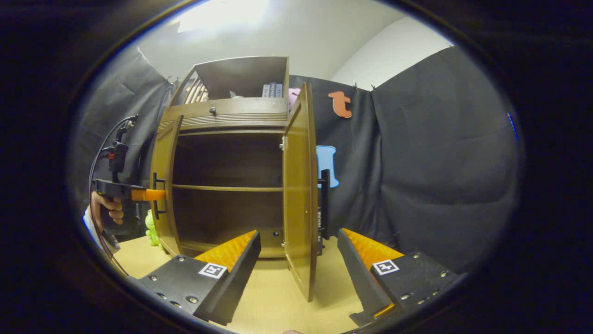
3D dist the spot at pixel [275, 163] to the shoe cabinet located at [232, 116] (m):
0.364
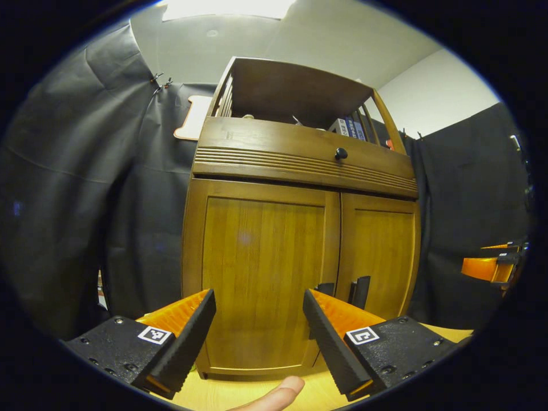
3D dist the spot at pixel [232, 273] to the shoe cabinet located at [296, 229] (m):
0.139
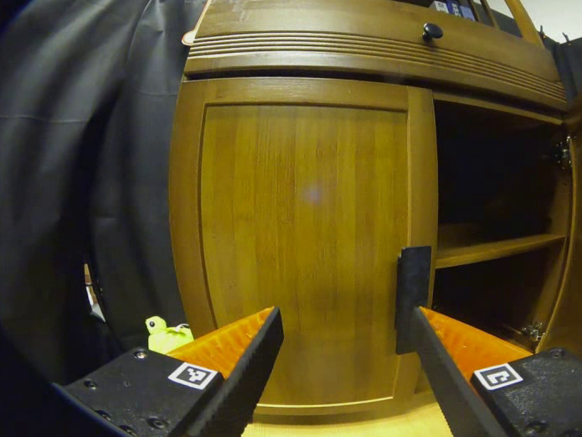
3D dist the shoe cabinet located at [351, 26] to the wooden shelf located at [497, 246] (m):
0.380
